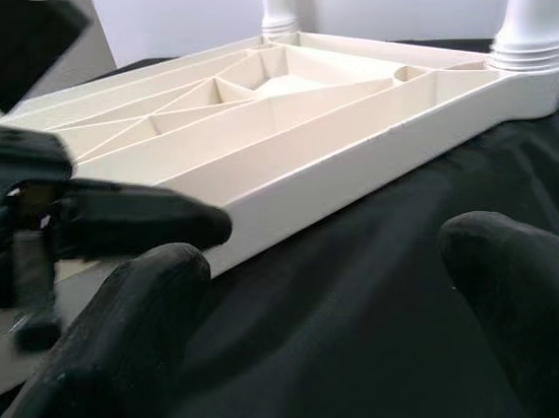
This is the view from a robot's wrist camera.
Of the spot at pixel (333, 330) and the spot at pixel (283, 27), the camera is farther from the spot at pixel (283, 27).
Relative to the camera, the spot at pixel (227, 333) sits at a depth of 19.9 centimeters.
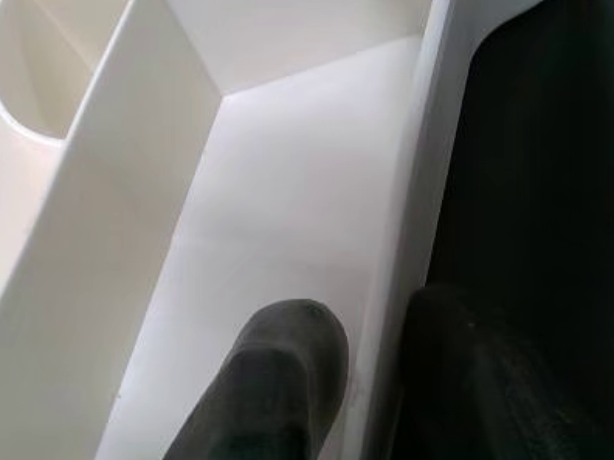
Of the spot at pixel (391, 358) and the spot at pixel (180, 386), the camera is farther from the spot at pixel (180, 386).
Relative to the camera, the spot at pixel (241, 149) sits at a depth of 16.2 centimeters.
